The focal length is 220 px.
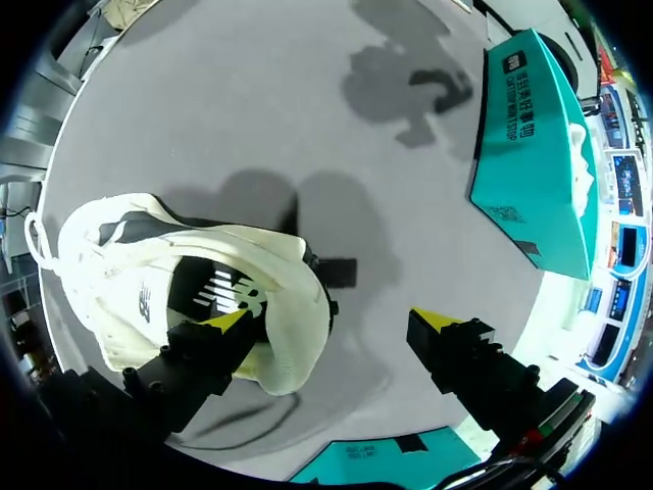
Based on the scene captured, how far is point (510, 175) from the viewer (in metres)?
0.17

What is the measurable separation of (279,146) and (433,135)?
169 mm

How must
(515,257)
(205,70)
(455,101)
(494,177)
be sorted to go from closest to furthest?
(205,70)
(494,177)
(455,101)
(515,257)

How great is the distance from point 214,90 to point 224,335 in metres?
0.22

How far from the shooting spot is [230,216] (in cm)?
17.5

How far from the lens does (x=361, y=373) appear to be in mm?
214

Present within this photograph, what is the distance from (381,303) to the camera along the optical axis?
0.691ft

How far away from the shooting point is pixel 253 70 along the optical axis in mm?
164

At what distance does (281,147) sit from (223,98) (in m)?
0.08

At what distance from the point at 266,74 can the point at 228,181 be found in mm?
118

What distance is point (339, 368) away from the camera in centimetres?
20.8

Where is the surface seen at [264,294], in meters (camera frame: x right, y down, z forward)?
(-0.045, 0.040, 0.140)

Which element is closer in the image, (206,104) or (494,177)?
(206,104)

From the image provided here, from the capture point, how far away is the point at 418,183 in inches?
8.23

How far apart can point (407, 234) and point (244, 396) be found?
26.4 centimetres

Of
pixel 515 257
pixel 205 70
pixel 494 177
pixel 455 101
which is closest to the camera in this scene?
pixel 205 70

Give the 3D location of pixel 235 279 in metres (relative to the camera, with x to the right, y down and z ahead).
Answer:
(-0.067, 0.031, 0.139)

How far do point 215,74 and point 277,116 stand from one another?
94 millimetres

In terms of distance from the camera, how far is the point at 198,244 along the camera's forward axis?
0.10 metres

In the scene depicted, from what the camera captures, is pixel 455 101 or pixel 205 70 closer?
pixel 205 70

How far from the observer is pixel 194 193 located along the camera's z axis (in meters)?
0.17

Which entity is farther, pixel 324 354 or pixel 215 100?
pixel 324 354

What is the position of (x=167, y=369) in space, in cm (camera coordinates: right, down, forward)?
(-5.8, 4.8, 4.9)
